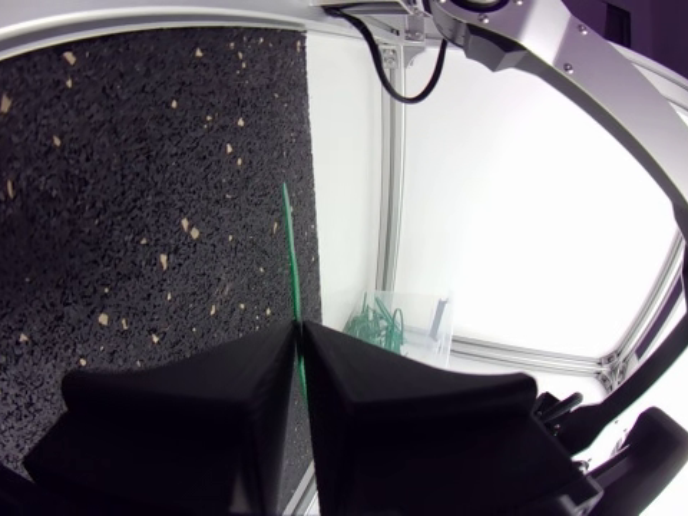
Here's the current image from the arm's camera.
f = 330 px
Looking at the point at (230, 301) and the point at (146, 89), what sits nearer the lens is the point at (146, 89).
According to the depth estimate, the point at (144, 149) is 10.4 centimeters from the camera.
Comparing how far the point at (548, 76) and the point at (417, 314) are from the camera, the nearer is the point at (548, 76).
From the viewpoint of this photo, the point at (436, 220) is 68.0 centimeters away.
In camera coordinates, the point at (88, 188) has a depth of 8.4 centimeters.
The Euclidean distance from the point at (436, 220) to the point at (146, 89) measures 64.5 centimeters.
